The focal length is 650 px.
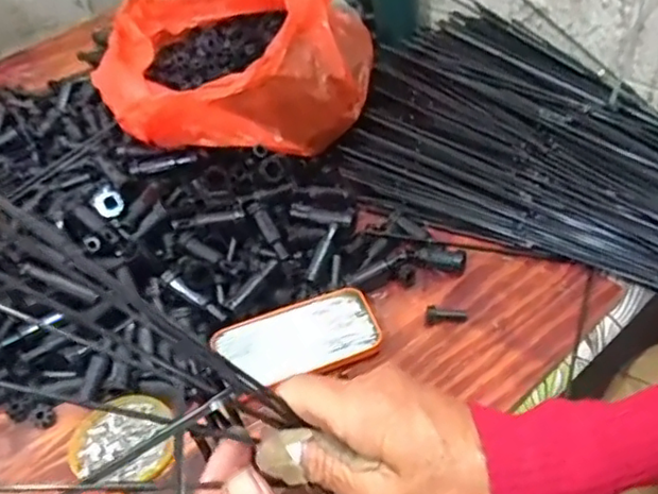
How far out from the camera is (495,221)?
2.242 feet

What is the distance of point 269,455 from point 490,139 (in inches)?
20.95

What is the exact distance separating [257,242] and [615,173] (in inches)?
14.65

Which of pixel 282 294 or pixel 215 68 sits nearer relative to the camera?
pixel 282 294

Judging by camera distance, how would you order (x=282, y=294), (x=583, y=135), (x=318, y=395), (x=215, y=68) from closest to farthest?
(x=318, y=395)
(x=282, y=294)
(x=583, y=135)
(x=215, y=68)

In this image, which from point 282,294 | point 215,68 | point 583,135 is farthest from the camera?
point 215,68

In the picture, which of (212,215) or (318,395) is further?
(212,215)

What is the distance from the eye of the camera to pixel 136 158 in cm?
72.6

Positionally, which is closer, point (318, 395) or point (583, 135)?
point (318, 395)

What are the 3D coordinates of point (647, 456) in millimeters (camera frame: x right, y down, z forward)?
(134, 87, 250)

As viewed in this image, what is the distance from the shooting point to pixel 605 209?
647 mm

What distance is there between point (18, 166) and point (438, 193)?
1.646ft

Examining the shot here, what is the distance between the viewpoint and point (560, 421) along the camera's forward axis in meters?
0.269

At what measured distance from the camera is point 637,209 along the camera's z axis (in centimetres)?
63.4

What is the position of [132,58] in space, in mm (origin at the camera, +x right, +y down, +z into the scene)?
(-204, -195, 787)

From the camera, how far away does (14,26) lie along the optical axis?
1900 mm

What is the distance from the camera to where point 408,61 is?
811 mm

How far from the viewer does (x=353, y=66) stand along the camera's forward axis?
0.789 m

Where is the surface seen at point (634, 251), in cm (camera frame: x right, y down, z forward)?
(30.3, 0.3, 62.0)

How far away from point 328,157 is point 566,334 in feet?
1.101

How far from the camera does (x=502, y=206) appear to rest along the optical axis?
68.6cm

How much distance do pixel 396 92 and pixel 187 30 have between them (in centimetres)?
28.2

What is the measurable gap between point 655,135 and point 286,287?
42.5 cm
